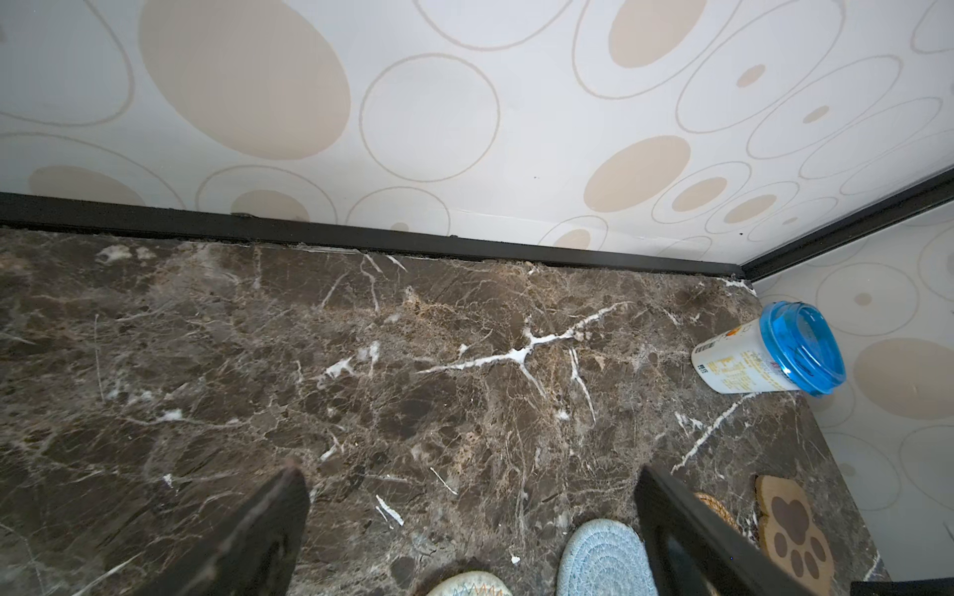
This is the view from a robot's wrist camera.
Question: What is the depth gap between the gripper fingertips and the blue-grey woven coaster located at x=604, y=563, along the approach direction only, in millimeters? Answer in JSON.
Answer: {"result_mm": 89}

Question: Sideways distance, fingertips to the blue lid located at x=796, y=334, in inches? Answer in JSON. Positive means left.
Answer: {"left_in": -12.8}

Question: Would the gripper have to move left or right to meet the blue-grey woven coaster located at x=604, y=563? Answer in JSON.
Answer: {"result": "right"}

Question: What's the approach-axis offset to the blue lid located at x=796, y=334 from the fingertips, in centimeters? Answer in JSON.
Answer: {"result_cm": 22.0}

